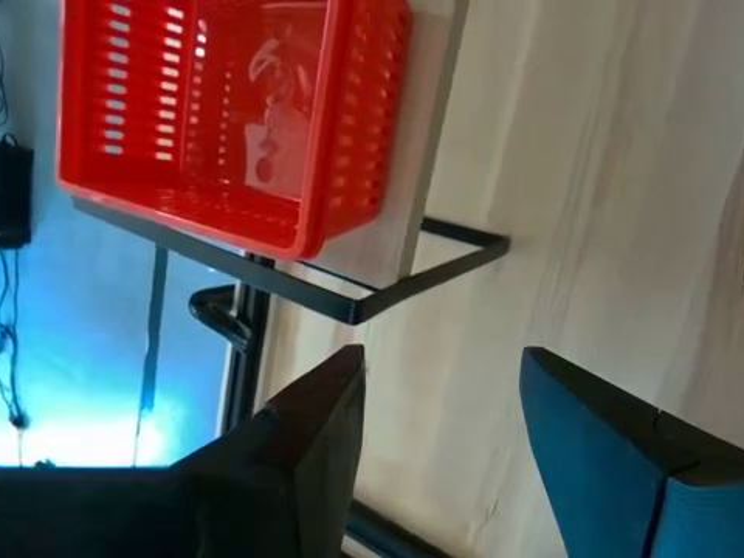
> Question for the scene: gripper goes 16 in ahead in its facing direction — is the red basket @ column 233, row 93 still beyond it?
No.
> How far do I need to slide sideways to line up with the red basket @ column 233, row 93? I need it in inches.
Left 3.8 in.
> Before grasping, in my camera's picture, do I need to go up or down to point straight at the red basket @ column 233, row 93?
Up.
